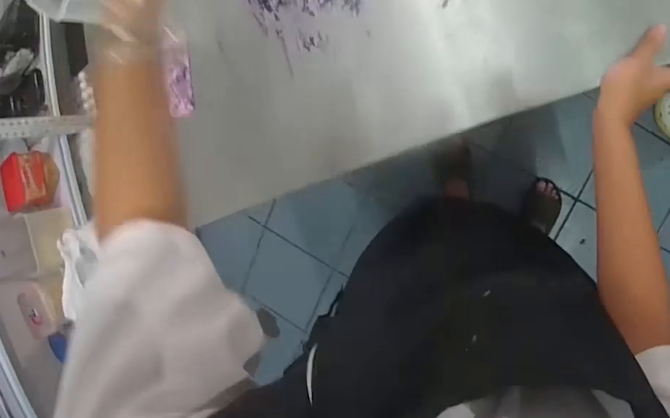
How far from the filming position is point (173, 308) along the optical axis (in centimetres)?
24.0

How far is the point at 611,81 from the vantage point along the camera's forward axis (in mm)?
368

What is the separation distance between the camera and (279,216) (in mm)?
1559

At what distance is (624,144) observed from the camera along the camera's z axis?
356mm

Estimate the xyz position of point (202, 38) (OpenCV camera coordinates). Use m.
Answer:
(-0.186, -0.224, 0.549)

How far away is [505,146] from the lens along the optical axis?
47.84 inches

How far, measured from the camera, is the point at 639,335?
0.301 m

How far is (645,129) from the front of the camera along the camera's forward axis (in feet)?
3.480

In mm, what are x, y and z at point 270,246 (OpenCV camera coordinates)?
(-236, 138, 1608)

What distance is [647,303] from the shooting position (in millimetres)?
308

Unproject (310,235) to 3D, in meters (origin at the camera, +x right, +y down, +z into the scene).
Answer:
(-0.086, 0.091, 1.521)

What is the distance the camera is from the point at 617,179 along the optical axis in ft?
1.165
